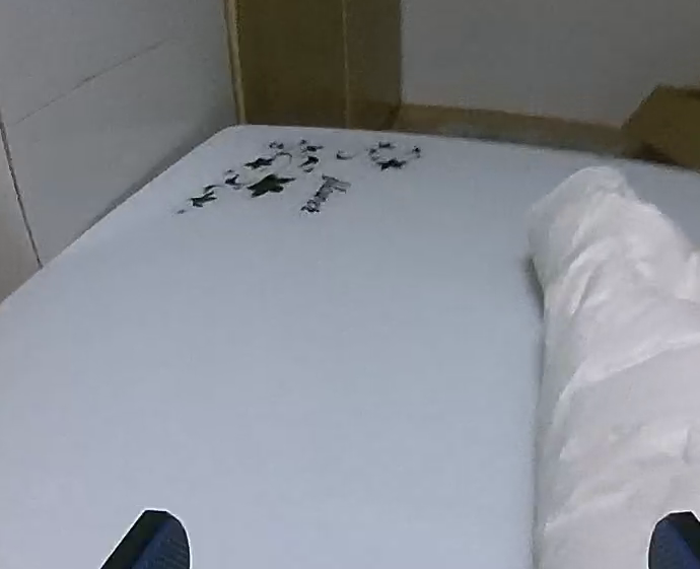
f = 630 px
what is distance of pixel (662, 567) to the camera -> 10 centimeters.
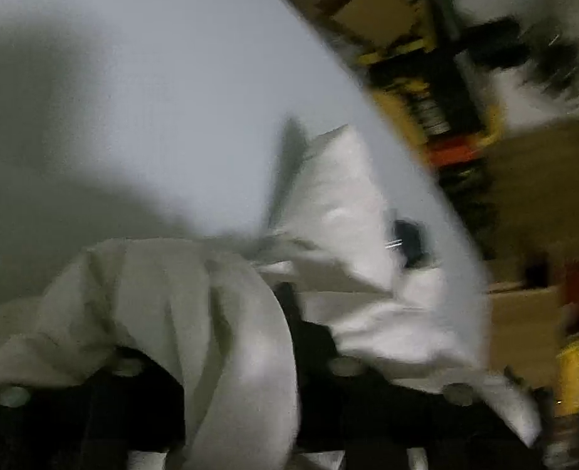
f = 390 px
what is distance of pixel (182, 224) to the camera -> 20 centimeters.
